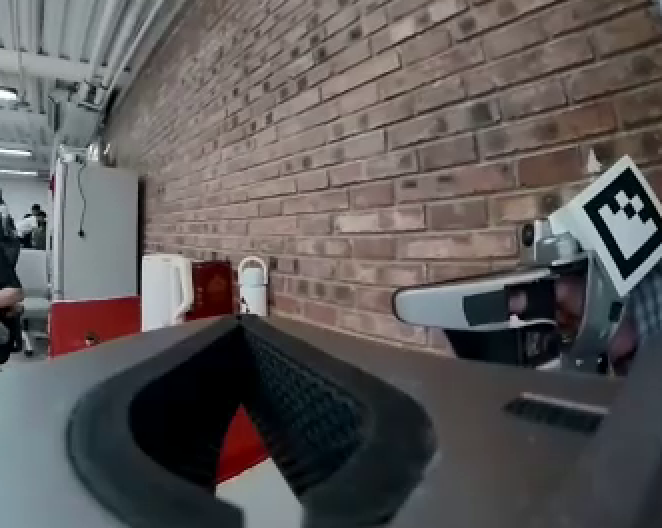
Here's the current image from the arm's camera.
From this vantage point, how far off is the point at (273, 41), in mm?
822 millimetres
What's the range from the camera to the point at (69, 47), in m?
1.646 metres
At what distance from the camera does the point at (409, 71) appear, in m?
0.586 metres
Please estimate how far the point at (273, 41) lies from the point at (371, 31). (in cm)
40.6 centimetres
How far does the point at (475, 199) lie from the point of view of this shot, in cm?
56.7 centimetres
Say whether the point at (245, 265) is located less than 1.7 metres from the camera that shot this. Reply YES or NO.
YES
